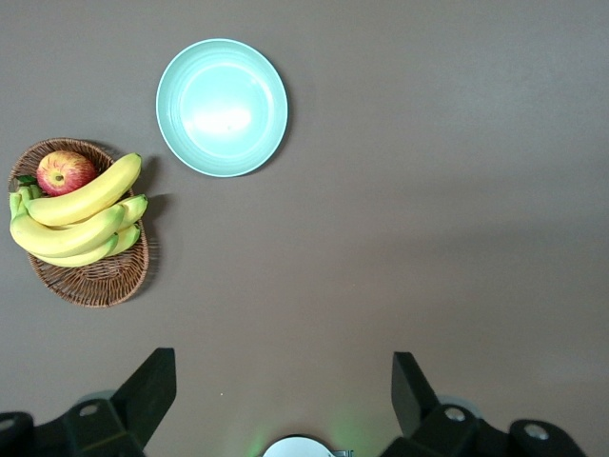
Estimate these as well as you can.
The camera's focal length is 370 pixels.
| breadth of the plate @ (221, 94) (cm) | 19.6 |
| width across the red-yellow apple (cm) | 7.5 |
